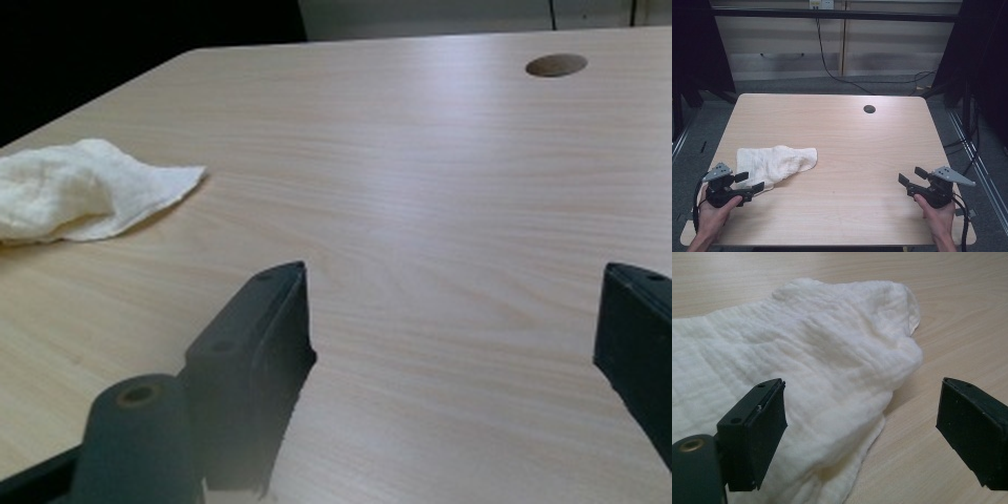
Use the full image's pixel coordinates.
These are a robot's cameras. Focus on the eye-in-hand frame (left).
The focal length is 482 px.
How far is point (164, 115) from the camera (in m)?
0.492
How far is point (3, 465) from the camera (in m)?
0.197
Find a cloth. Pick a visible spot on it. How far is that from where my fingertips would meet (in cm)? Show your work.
Where the fingertips would meet: at (448, 292), depth ≈ 11.2 cm
Cloth: at (54, 199), depth ≈ 32.7 cm
Forward = object depth − fingertip depth = 32.7 − 11.2 = 21.5 cm
Right of the fingertips ≈ -25.3 cm
Down from the fingertips ≈ -5.1 cm
Distance = √(forward² + right² + down²) = √(21.5² + (-25.3)² + (-5.1)²) = 33.6 cm
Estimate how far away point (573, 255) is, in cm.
22.5
